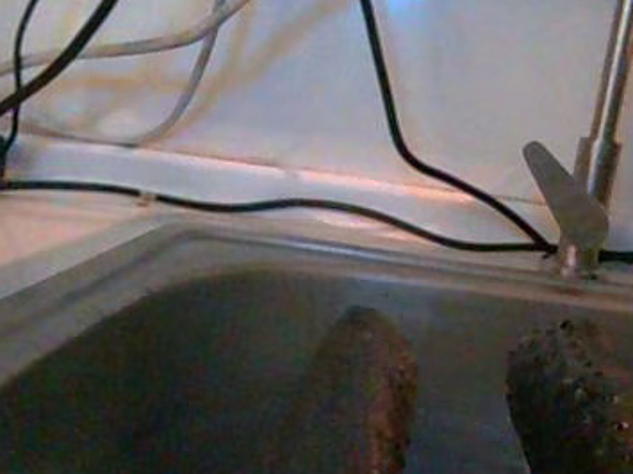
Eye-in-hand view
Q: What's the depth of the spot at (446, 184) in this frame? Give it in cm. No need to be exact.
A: Approximately 51 centimeters.
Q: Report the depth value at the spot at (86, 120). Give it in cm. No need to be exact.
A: Approximately 55 centimeters.
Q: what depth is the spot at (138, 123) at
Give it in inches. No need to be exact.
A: Approximately 22 inches.
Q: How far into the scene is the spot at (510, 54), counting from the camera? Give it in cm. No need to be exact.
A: Approximately 49 centimeters.
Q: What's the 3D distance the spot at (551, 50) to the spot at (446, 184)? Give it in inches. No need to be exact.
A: Approximately 5 inches.
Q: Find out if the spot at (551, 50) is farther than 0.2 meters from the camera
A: Yep.
